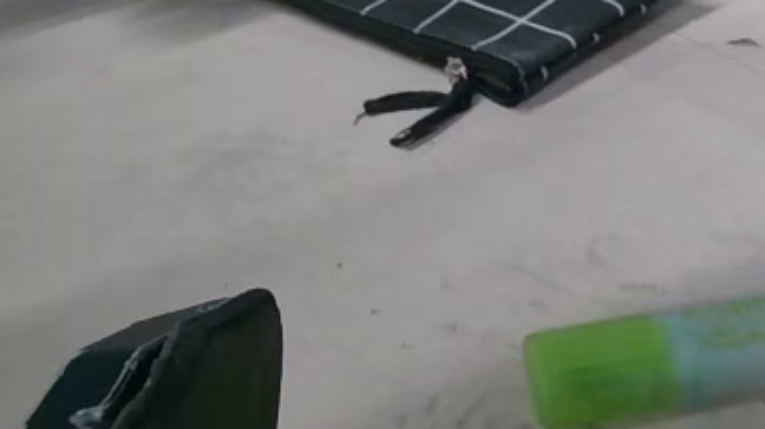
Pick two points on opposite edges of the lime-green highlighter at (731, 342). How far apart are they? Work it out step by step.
Real span ~ 2.4 cm
Edges: (724, 303), (742, 397)
Span in pixels = sqrt((742 - 724)**2 + (397 - 303)**2) = 96 px
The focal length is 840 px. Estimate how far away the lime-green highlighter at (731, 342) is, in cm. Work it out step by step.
Depth = focal length * real span / span in pixels = 840 * 2.4 / 96 = 21.0 cm
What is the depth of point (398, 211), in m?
0.292
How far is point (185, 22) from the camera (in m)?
0.452
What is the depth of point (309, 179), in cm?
31.2
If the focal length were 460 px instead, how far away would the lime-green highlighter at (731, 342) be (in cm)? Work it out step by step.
Depth = focal length * real span / span in pixels = 460 * 2.4 / 96 = 11.5 cm
